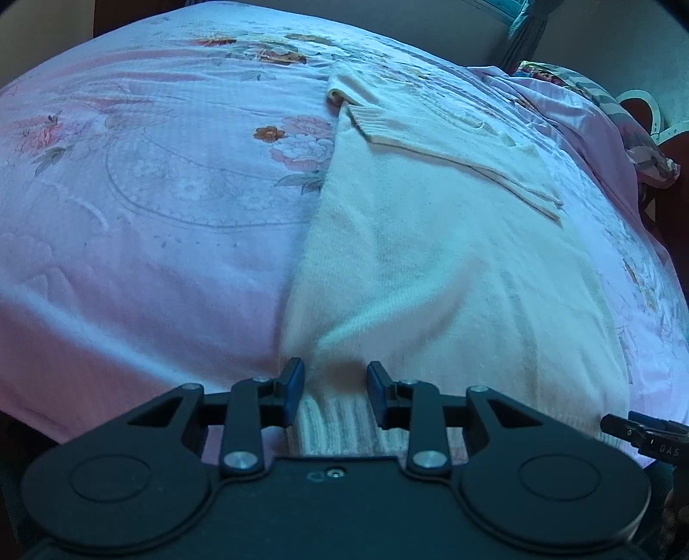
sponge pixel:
Can't see any sponge.
cream knit sweater position in the image:
(x=422, y=267)
